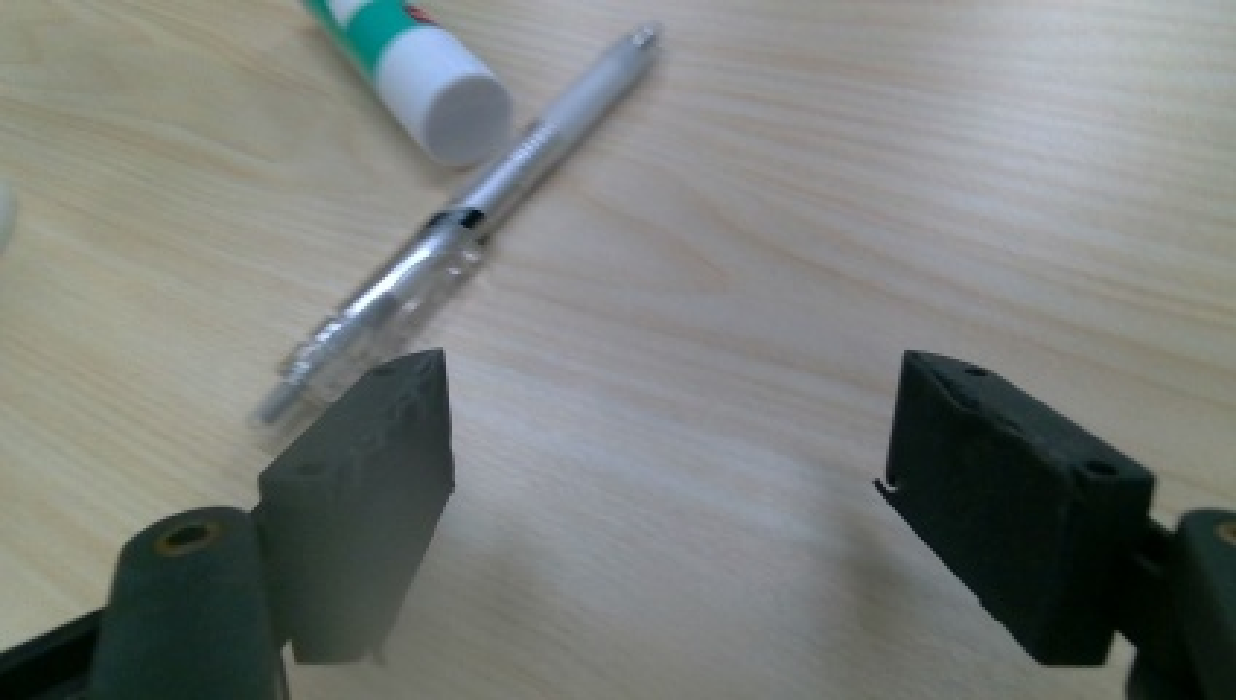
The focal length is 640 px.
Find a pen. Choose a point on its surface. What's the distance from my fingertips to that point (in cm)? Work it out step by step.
Where the fingertips would meet: at (667, 386), depth: about 11.2 cm
Pen: at (362, 333), depth: about 13.2 cm
Forward = object depth - fingertip depth = 13.2 - 11.2 = 2.0 cm
Right of the fingertips: about -6.2 cm
Down from the fingertips: about -1.0 cm
Straight-line distance = sqrt(forward^2 + right^2 + down^2) = sqrt(2.0^2 + (-6.2)^2 + (-1.0)^2) = 6.6 cm
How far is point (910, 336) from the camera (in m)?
0.13
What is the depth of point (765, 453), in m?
0.12
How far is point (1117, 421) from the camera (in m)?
0.12
